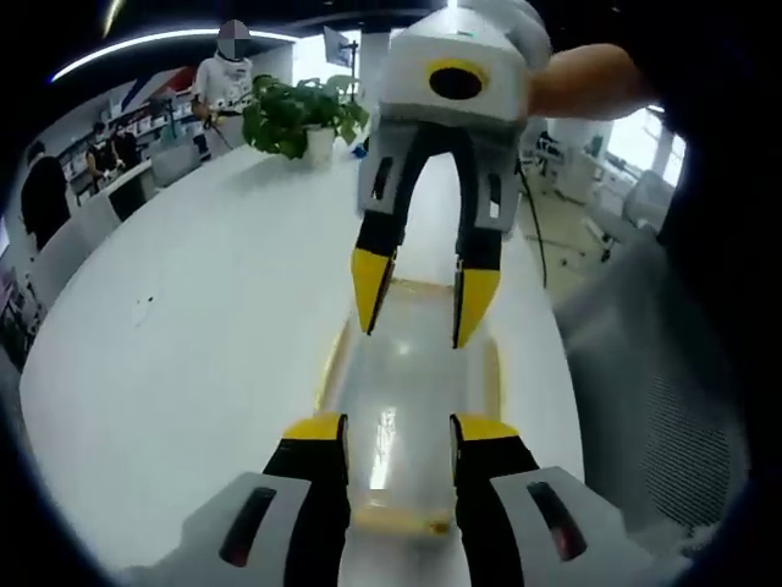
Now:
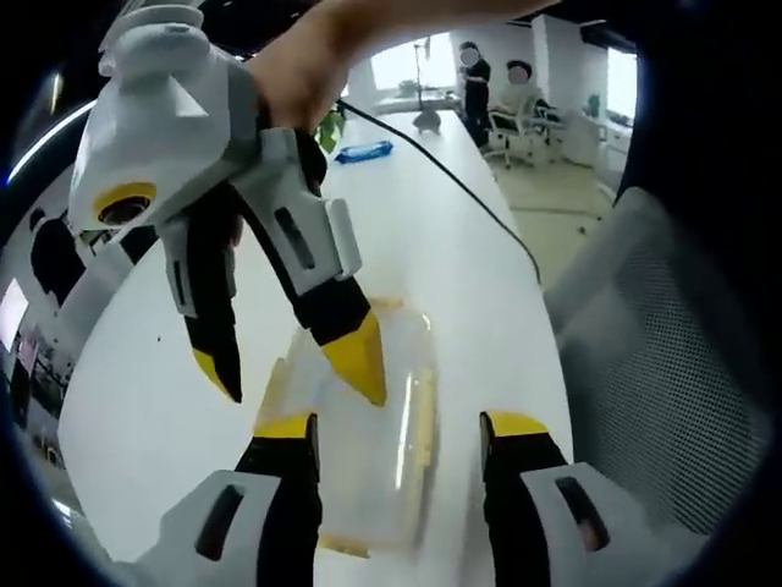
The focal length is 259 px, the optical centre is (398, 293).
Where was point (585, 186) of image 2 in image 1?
[573, 221]
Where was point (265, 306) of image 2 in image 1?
[285, 282]
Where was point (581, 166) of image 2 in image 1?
[571, 202]
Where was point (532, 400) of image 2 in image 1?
[547, 396]
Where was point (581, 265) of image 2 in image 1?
[590, 289]
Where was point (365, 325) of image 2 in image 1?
moved
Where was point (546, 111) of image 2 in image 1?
[548, 144]
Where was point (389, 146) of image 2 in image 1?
hidden
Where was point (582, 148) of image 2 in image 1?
[576, 184]
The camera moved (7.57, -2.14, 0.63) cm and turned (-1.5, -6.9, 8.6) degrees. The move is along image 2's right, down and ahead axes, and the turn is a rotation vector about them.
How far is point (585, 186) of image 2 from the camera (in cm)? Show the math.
Same point in image 1: (573, 221)
Lens distortion: too large to triangulate
Depth by eye ≈ 214.2 cm
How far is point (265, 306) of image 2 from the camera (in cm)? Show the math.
Same point in image 1: (285, 282)
Lens distortion: too large to triangulate
Depth by eye ≈ 32.8 cm
